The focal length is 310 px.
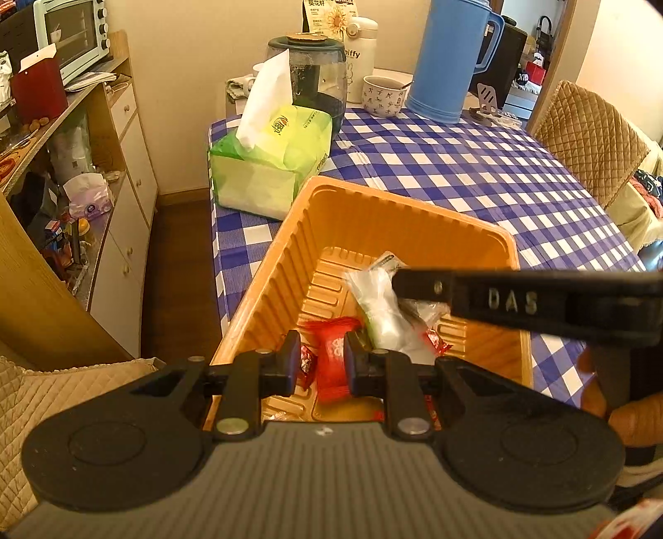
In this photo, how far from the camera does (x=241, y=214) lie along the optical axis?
341mm

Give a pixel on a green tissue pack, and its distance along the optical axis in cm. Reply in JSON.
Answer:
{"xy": [274, 166], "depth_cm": 28.3}

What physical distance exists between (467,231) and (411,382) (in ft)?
0.76

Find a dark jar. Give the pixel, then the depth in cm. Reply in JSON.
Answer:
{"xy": [318, 70], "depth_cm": 34.4}

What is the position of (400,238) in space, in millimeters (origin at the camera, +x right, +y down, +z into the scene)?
(75, -23, 296)

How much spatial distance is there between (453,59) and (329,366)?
60.5 cm

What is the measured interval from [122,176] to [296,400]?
38.91 inches

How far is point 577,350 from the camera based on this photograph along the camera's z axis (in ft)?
0.85

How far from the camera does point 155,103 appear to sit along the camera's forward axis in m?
1.00

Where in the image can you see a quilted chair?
[592,137]

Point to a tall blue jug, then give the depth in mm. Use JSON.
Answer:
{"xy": [452, 57], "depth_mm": 478}

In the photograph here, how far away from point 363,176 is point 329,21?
0.45 meters

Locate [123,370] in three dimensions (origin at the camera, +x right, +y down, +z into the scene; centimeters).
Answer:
(-40.0, 21.7, 49.7)

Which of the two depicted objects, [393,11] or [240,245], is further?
[393,11]

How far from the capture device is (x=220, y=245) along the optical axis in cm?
31.1

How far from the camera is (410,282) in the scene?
0.526 ft

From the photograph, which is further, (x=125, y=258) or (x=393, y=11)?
(x=393, y=11)

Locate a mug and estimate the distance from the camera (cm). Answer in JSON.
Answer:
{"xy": [383, 96], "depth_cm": 50.3}

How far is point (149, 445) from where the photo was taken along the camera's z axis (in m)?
0.05

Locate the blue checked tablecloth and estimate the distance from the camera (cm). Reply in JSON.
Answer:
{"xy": [476, 173], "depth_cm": 45.3}

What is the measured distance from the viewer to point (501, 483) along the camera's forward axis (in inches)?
1.47

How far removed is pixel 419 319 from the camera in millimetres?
237

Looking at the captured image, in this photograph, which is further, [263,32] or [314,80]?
[263,32]
